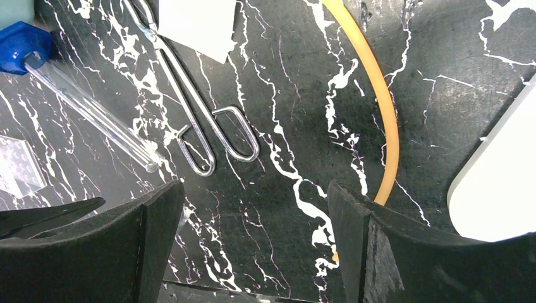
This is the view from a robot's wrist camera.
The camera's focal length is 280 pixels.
<question>If the picture were rotated 90 degrees clockwise, would the amber rubber tubing located at column 383, row 107 appear below or above the white card located at column 196, row 25?</question>
<answer>below</answer>
<question>As seen from the camera, a string stretched from the gripper to the white card located at column 196, row 25 would run in which direction, left or right?</question>
<answer>left</answer>
